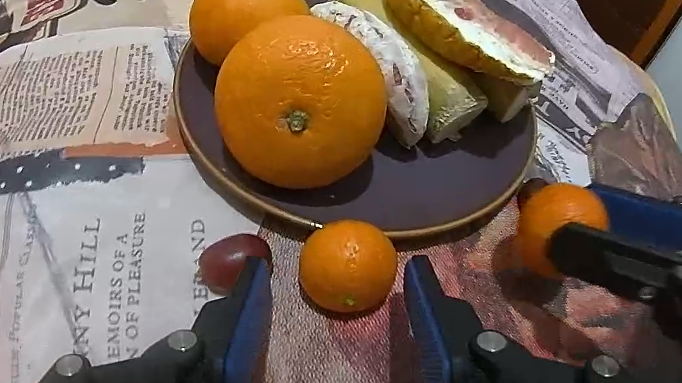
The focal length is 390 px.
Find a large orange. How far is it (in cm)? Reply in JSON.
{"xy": [300, 99], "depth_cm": 12.9}
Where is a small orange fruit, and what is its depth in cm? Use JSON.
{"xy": [346, 261], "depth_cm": 12.2}
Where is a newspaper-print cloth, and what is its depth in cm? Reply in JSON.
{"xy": [38, 214], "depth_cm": 13.2}
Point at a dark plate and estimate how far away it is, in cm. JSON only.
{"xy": [428, 189], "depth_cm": 17.7}
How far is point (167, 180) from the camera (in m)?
0.161
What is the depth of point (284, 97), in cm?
12.8
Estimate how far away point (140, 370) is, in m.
0.065
